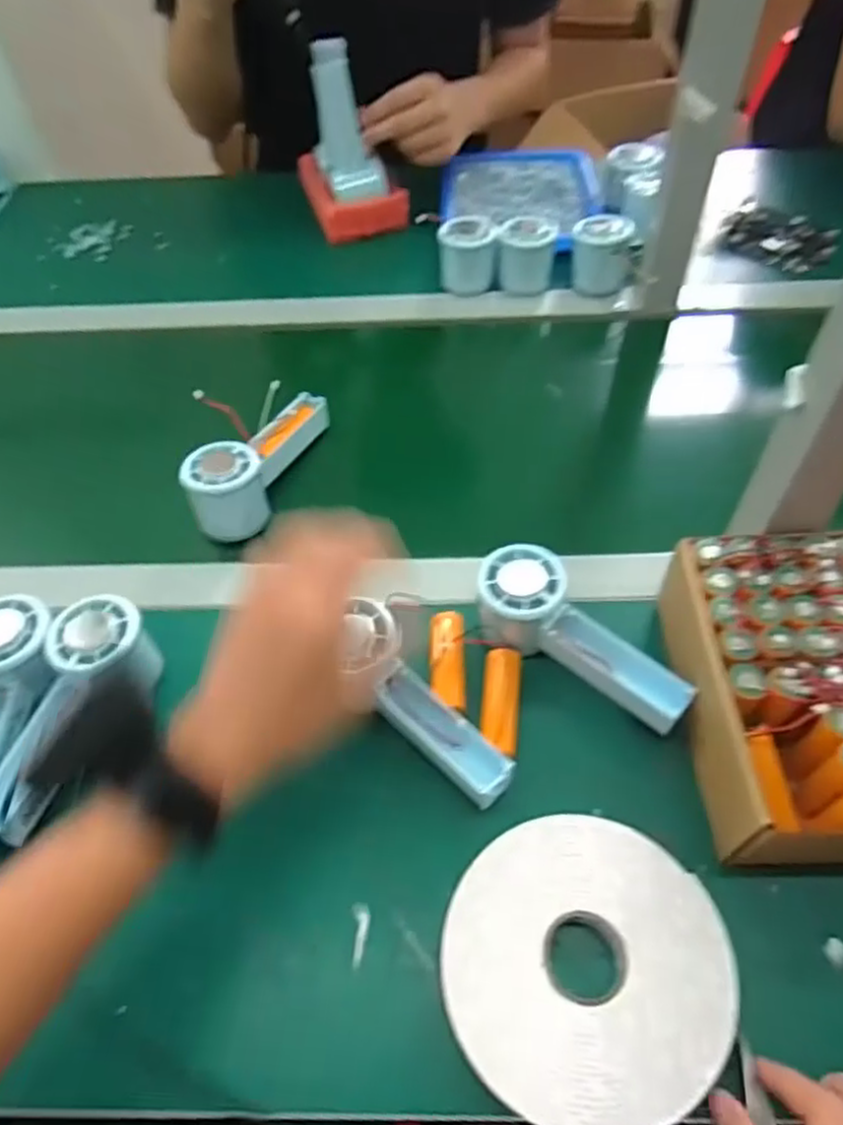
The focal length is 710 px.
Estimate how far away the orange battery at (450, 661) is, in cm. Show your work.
Endpoints: (447, 610), (450, 707)
Physical span ≈ 6.5 cm
Span in pixels = √((450 - 447)² + (707 - 610)²) = 97 px
Depth = focal length · physical span / span in pixels = 710 · 6.5 / 97 = 47.6 cm
